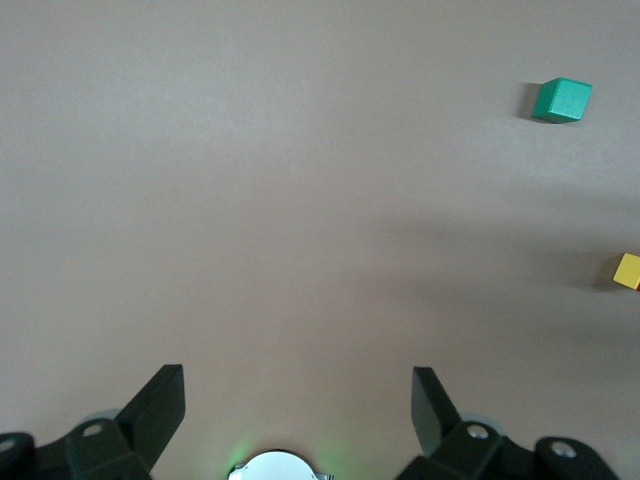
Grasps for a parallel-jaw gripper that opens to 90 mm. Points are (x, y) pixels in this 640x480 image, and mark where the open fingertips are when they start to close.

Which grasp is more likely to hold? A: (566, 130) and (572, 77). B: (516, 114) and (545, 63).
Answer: A

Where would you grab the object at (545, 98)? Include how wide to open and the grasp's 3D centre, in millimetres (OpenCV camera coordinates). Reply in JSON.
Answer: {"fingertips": [[548, 75], [569, 127]], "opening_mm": 83, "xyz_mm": [351, -212, 571]}

